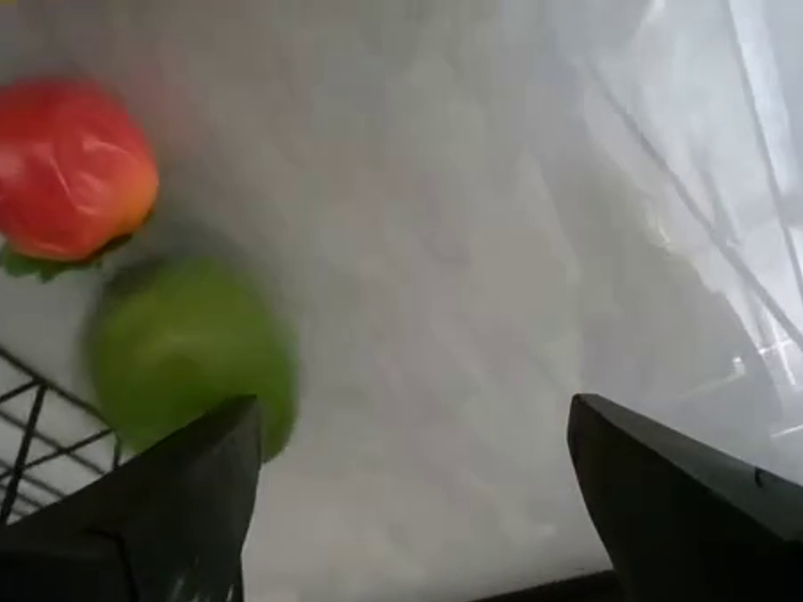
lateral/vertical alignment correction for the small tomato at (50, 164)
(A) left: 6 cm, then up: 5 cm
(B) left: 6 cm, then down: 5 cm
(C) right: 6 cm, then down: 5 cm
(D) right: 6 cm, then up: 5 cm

A

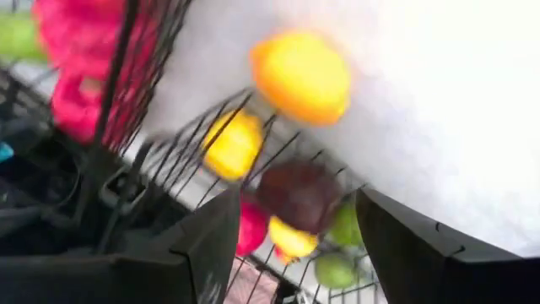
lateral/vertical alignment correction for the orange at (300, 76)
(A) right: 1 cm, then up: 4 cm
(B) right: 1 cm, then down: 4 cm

A

